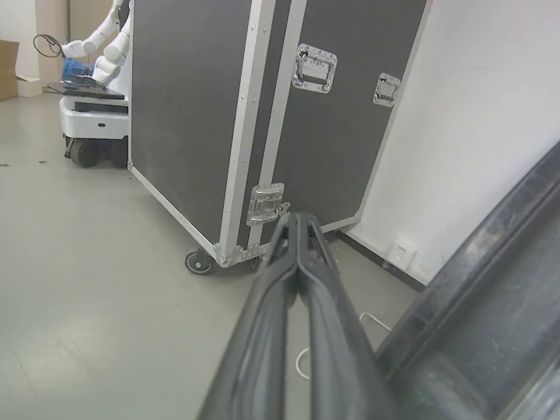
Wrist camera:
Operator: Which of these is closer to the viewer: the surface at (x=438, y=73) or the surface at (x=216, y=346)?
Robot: The surface at (x=216, y=346)
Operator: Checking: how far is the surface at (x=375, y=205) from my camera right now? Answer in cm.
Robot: ~126.9 cm
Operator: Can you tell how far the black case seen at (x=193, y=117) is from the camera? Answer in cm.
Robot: ~87.8 cm
